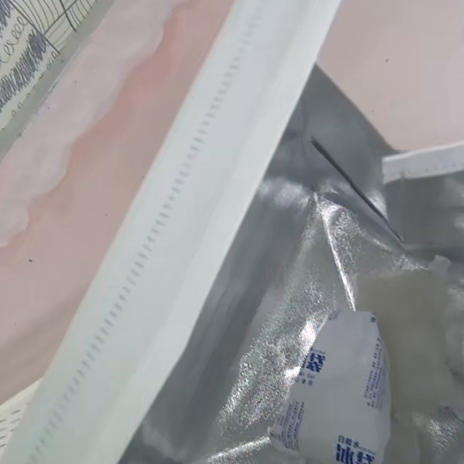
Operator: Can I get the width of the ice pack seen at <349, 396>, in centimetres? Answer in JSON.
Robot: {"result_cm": 6.1}
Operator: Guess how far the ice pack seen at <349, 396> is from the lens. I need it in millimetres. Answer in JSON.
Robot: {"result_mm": 296}
